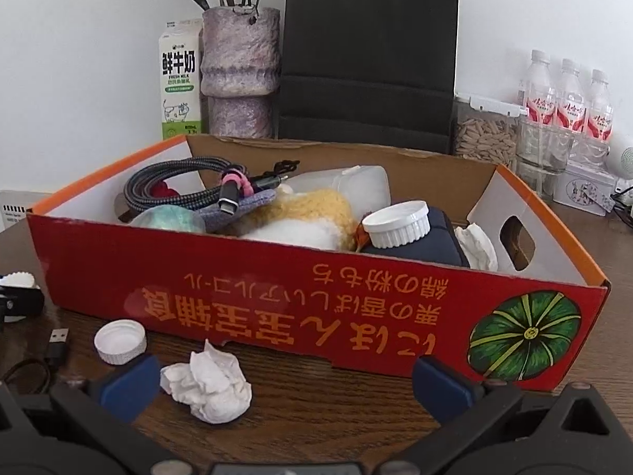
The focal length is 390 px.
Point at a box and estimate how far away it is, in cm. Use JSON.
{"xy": [287, 306], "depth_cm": 18.3}
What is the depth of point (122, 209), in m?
0.285
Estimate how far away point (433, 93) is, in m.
0.480
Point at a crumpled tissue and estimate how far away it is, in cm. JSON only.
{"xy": [209, 384], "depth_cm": 16.5}
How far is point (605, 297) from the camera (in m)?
0.141
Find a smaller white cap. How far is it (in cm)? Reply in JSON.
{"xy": [120, 341], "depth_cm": 19.9}
